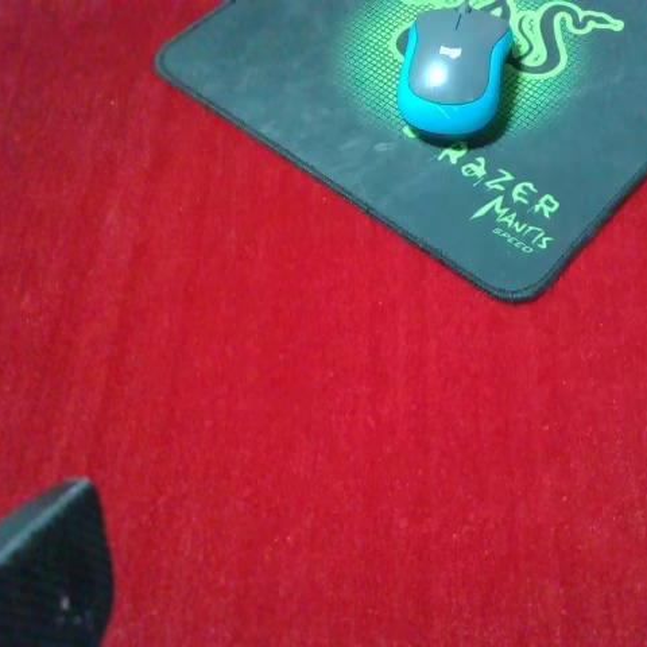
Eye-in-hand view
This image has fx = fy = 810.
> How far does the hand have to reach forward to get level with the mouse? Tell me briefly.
Estimated 33.7 cm.
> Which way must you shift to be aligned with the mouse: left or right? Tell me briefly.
Pretty sure it's right.
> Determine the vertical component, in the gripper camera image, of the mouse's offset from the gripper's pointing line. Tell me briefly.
Jog 2.4 cm up.
